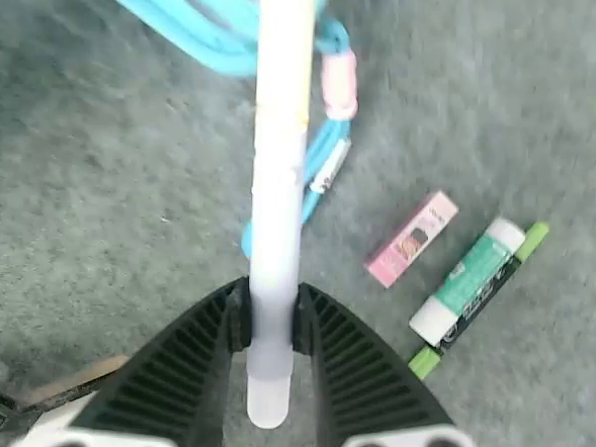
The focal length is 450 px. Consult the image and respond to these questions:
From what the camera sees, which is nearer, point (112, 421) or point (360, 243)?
point (112, 421)

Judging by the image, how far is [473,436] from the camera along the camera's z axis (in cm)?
29.7

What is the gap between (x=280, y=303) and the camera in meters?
0.130

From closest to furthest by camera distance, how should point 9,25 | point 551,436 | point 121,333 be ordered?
1. point 9,25
2. point 121,333
3. point 551,436

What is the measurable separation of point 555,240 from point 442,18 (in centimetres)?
15.0

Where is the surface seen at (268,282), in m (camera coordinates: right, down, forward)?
(-0.008, 0.017, 0.127)

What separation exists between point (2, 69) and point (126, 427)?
0.700ft

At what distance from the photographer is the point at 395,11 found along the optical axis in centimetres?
24.4

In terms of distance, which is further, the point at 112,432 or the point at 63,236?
the point at 63,236

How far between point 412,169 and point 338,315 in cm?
16.4

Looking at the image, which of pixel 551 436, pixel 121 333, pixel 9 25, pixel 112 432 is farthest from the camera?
pixel 551 436

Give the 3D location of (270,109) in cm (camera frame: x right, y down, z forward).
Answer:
(-0.7, -2.8, 11.3)

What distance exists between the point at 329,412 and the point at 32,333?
0.217 metres

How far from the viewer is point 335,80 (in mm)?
209

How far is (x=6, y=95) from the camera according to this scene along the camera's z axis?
0.737 ft

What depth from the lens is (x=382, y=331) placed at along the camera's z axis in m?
0.275

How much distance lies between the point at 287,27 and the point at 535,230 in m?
0.228

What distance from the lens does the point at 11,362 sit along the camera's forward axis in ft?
0.809

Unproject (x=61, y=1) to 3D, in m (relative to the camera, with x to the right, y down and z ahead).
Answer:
(-0.113, -0.106, 0.220)

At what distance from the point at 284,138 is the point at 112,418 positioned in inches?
2.81

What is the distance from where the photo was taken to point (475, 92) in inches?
10.16

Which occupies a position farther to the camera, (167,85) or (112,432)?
(167,85)

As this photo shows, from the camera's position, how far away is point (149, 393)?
0.087 metres
